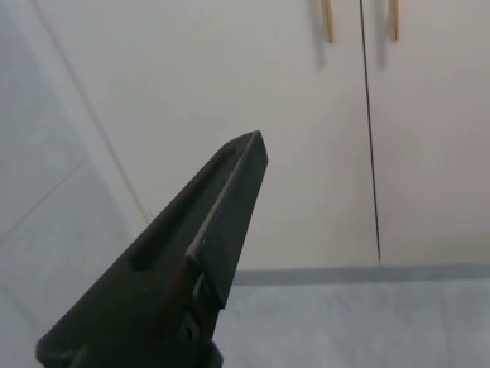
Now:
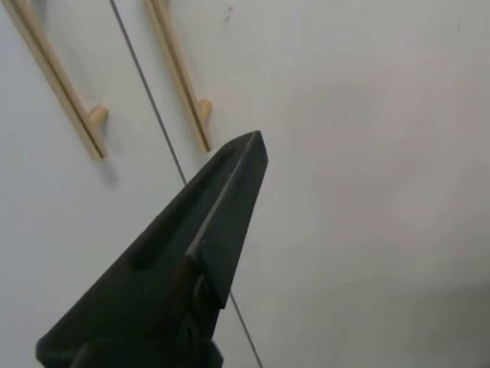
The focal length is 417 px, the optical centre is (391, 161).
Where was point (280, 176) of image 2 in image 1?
[434, 65]
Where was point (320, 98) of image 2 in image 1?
[470, 10]
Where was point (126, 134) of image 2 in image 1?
[351, 28]
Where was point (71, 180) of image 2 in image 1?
[308, 58]
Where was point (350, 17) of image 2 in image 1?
out of view
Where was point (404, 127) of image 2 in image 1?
out of view
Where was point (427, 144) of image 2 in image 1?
out of view
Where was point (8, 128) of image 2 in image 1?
[288, 19]
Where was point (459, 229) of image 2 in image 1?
out of view
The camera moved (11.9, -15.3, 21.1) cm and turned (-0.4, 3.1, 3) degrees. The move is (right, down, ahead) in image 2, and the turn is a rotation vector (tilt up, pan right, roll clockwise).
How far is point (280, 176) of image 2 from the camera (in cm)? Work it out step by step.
Match in image 1: (434, 65)
Lens distortion: small
Without the rotation = (434, 65) rotated by (0.4, -3.1, -3) degrees = (406, 61)
Parallax in x = 406 - 280 = 126 px
Pixels from centre = 406 - 391 = 15 px
Depth = (focal length * move right - pixels from centre * move ahead) / parallax = (417 * 11.9 - 15 * 21.1) / 126 = (4962.3 - 316.5) / 126 = 4645.8 / 126 = 36.9 cm
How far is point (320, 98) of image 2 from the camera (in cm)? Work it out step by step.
Match in image 1: (470, 10)
Lens distortion: small
Without the rotation = (470, 10) rotated by (0.4, -3.1, -3) degrees = (439, 5)
Parallax in x = 439 - 320 = 119 px
Pixels from centre = 439 - 391 = 48 px
Depth = (focal length * move right - pixels from centre * move ahead) / parallax = (417 * 11.9 - 48 * 21.1) / 119 = (4962.3 - 1012.8) / 119 = 3949.5 / 119 = 33.2 cm
